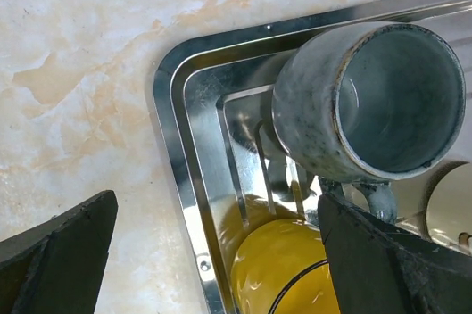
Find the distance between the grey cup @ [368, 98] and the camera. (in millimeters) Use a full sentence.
The distance from the camera to the grey cup @ [368, 98] is 245 mm.

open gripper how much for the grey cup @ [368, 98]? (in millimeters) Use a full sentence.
From the image, the width of the grey cup @ [368, 98] is estimated at 97 mm.

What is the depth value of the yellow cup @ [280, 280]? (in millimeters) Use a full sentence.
Measured from the camera, the yellow cup @ [280, 280] is 183 mm away.

